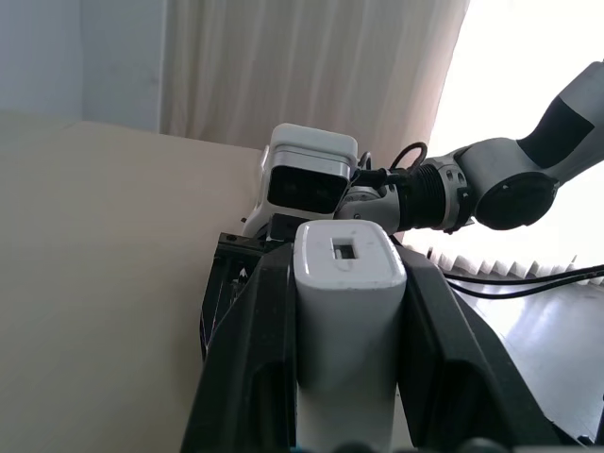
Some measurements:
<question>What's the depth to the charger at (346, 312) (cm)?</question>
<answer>around 7.0cm</answer>
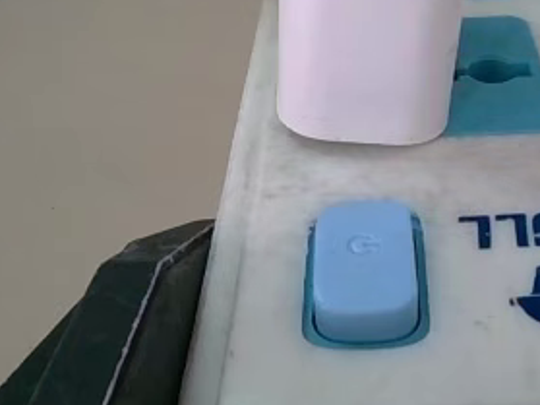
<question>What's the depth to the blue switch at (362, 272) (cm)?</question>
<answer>around 7.7cm</answer>
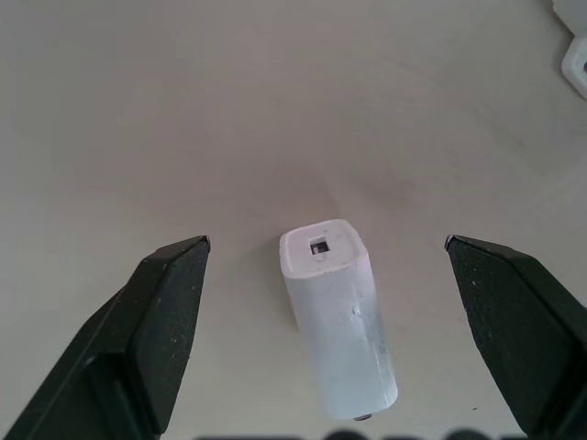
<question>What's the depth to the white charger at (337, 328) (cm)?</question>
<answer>around 10.2cm</answer>
